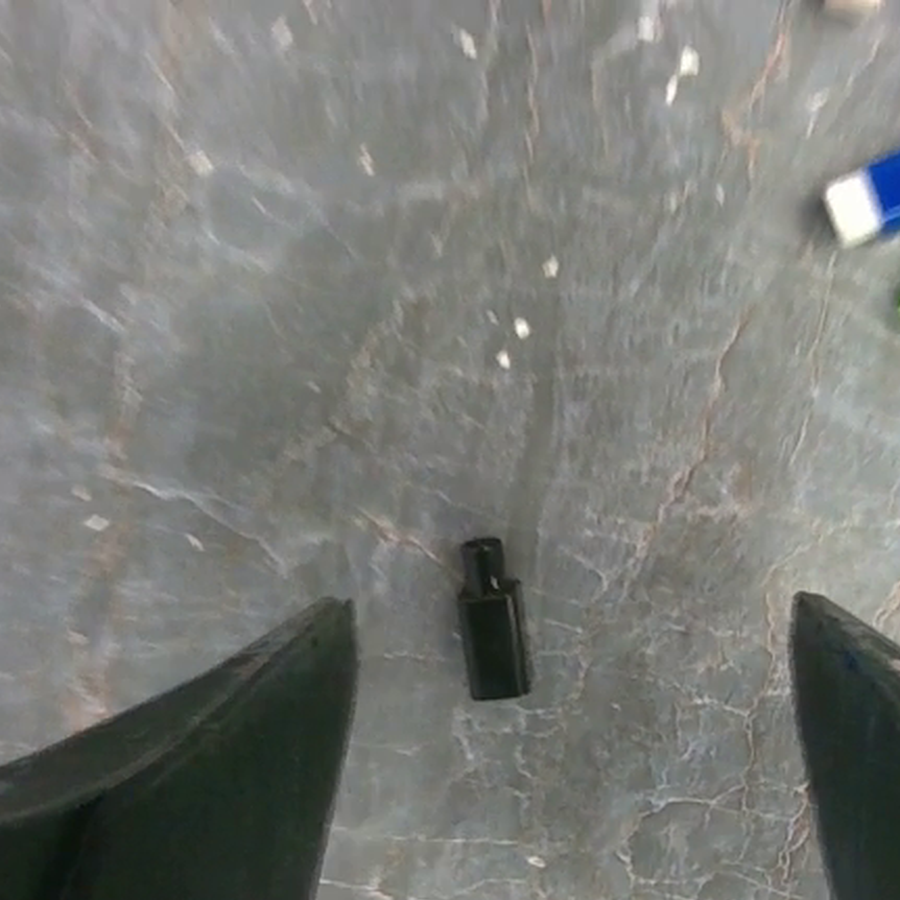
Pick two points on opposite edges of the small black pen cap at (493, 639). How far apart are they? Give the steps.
Real size: about 3.5 cm
Edge pixels: (481, 537), (501, 699)
Size in the image = sqrt((501 - 481)^2 + (699 - 537)^2) = 163 px
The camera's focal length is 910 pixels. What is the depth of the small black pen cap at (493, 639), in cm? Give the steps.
Depth = focal length * real size / size in the image = 910 * 3.5 / 163 = 19.5 cm
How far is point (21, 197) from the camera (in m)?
0.183
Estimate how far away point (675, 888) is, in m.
0.210
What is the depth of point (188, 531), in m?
0.196
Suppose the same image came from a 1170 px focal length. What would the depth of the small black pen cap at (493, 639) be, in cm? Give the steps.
Depth = focal length * real size / size in the image = 1170 * 3.5 / 163 = 25.1 cm
